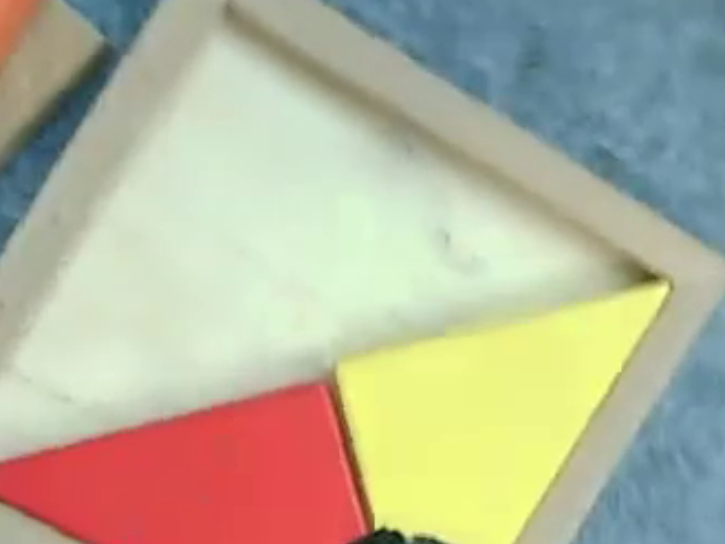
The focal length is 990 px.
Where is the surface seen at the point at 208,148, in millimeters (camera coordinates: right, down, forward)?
(-29, -23, 194)

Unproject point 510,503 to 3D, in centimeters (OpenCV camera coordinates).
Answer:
(2.8, 4.5, 18.8)

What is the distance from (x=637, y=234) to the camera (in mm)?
191

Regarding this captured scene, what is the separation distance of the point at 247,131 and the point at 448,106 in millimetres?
38

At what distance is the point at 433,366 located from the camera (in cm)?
18.8

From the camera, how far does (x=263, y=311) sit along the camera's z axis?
193 mm

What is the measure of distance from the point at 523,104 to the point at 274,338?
0.221ft

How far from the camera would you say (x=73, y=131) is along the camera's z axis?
0.642 ft

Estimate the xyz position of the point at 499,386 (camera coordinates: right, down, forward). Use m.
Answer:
(0.026, 0.022, 0.188)

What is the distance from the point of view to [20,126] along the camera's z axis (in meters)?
0.187

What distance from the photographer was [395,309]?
193 mm

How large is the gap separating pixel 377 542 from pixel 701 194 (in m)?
0.119

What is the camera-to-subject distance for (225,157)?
0.195m

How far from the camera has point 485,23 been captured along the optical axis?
19.9cm

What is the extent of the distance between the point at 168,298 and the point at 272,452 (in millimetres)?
35

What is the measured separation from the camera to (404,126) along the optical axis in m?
0.194

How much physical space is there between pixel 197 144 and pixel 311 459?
63 millimetres
